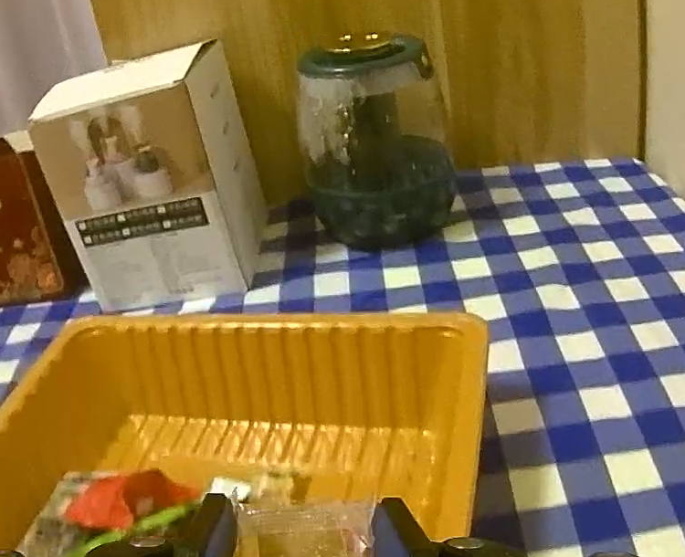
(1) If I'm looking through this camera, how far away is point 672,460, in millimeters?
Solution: ~341 millimeters
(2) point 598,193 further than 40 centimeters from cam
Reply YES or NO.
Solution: YES
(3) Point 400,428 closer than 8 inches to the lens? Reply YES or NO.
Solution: NO
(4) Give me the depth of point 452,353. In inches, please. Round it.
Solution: ~14 inches
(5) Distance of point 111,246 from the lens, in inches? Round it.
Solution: ~21 inches
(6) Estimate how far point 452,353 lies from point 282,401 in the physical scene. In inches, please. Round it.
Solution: ~4 inches
